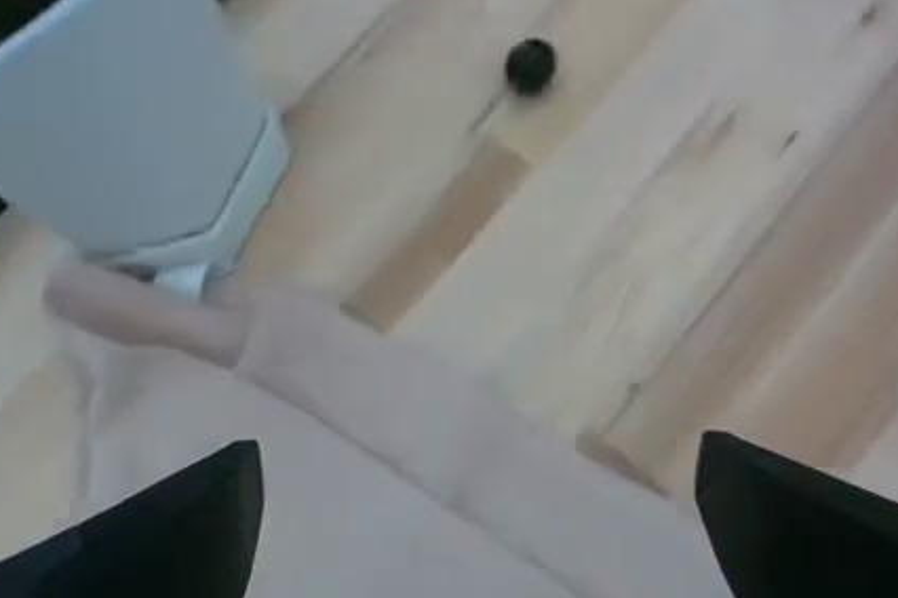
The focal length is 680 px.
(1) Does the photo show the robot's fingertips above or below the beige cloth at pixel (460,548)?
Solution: Above.
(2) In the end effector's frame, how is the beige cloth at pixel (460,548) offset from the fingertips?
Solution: Right: 7mm, down: 104mm, forward: 120mm.
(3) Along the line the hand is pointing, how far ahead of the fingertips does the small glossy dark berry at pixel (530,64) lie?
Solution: 245mm.
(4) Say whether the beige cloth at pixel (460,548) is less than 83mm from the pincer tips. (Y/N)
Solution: N.
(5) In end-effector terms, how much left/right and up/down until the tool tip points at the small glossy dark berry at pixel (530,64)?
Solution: Right: 43mm, up: 72mm.
